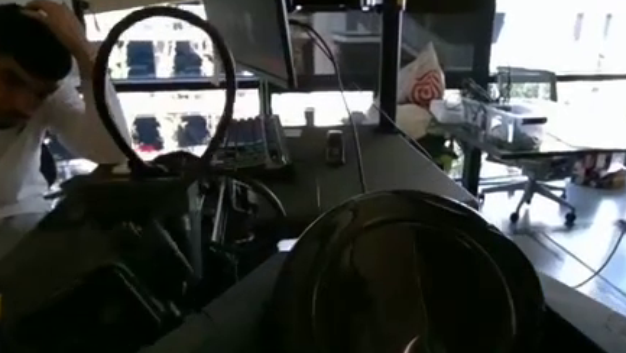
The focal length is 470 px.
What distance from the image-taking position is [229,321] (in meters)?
0.071

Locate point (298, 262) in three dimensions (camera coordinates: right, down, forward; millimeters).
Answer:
(-2, 15, 79)

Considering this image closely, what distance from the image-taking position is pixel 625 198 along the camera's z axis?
3321 millimetres

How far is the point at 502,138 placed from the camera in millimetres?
2159

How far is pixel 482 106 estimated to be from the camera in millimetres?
2287

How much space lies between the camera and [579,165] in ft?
11.741

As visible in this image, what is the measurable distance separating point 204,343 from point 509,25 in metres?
3.912

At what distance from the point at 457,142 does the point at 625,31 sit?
1985mm

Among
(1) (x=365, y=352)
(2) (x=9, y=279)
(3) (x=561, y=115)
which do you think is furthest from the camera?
(3) (x=561, y=115)

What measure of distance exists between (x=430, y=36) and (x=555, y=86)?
36.17 inches

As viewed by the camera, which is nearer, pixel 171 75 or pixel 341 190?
pixel 341 190

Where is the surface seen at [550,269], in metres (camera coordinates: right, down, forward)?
(1.293, 0.508, 2.435)

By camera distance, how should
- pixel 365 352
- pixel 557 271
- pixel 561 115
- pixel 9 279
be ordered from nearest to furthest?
pixel 365 352 < pixel 9 279 < pixel 561 115 < pixel 557 271

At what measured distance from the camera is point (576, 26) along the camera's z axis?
11.505 feet

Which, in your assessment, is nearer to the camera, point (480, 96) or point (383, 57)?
point (383, 57)

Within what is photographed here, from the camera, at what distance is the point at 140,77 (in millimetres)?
2954

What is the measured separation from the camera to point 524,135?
2.127 metres

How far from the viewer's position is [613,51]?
357.1 centimetres

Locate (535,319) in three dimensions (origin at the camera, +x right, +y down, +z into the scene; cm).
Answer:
(3.6, 2.3, 7.2)

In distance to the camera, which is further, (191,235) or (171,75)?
(171,75)

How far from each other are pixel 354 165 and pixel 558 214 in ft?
8.806

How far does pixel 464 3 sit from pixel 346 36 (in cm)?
87.5

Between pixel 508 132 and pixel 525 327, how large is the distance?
2246mm
